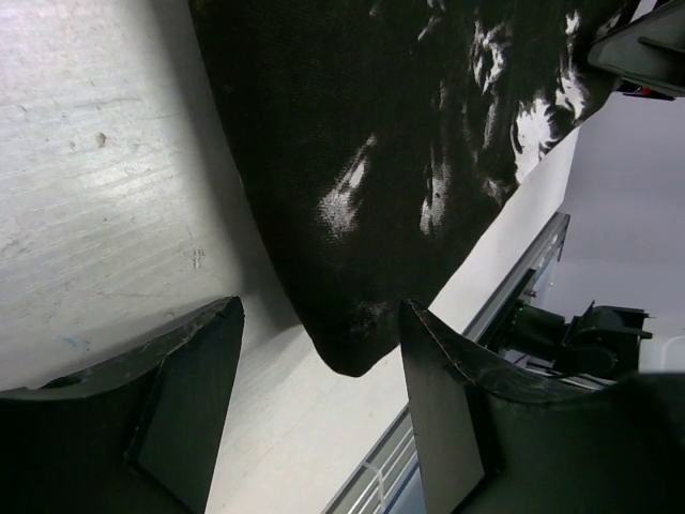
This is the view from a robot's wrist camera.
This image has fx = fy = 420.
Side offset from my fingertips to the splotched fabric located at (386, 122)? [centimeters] 2.3 cm right
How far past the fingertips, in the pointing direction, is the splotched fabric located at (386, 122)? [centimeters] ~4.5 cm
